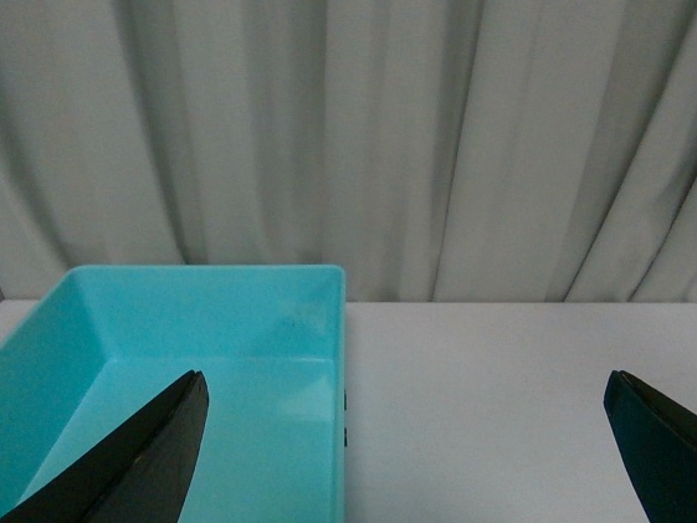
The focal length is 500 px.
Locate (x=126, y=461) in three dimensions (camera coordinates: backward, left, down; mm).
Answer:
(-72, 33, 29)

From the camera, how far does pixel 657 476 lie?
8.4 centimetres

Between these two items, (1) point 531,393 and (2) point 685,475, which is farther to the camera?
(1) point 531,393

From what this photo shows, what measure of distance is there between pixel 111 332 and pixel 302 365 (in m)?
0.183

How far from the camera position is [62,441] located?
0.398 metres

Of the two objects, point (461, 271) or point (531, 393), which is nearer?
point (531, 393)

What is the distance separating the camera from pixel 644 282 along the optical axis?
0.559m

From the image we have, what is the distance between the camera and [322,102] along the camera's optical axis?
457 mm

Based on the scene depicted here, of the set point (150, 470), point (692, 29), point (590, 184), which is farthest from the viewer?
point (590, 184)

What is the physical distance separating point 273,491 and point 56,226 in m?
0.363

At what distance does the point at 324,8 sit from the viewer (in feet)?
1.366

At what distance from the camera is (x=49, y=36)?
416 millimetres

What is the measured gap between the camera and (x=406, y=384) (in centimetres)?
46.0

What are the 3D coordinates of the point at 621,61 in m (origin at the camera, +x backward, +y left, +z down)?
(-0.431, -0.239, -0.175)

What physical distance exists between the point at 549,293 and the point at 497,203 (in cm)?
15.3

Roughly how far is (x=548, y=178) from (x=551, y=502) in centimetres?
28.4

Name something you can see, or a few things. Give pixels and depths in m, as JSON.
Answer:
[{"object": "blue-green box", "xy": [206, 270], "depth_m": 0.435}]

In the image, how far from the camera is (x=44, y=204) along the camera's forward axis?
0.503 m
